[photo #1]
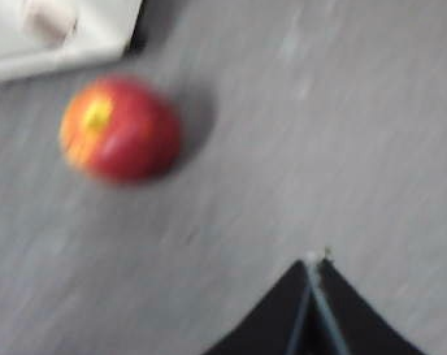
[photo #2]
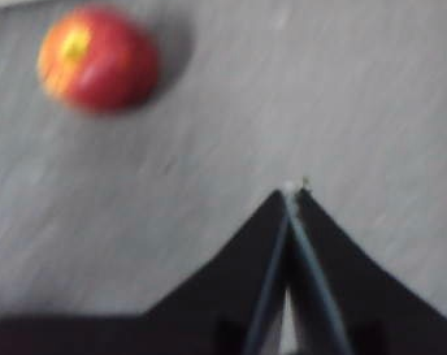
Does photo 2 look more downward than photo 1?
yes
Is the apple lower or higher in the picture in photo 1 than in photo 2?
lower
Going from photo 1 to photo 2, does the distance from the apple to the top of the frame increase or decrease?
decrease
